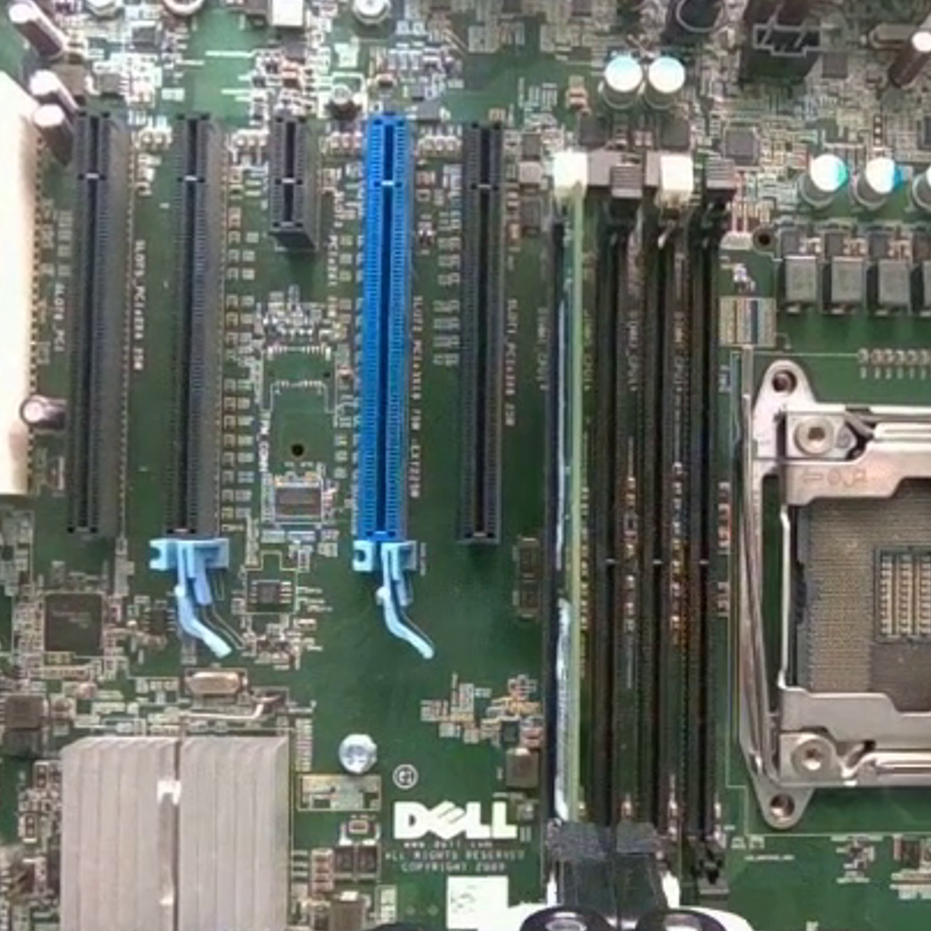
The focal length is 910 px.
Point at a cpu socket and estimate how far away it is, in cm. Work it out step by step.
Position in the image: (913, 636)
Edges: (915, 408), (919, 785)
Size in the image = √((919 − 915)² + (785 − 408)²) = 377 px
True size ≈ 8.4 cm
Depth = focal length × true size ÷ size in the image = 910 × 8.4 ÷ 377 = 20.3 cm
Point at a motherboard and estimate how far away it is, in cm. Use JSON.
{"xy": [460, 405], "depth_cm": 20.0}
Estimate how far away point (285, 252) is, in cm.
20.3
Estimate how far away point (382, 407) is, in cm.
19.5
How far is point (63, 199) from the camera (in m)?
0.200
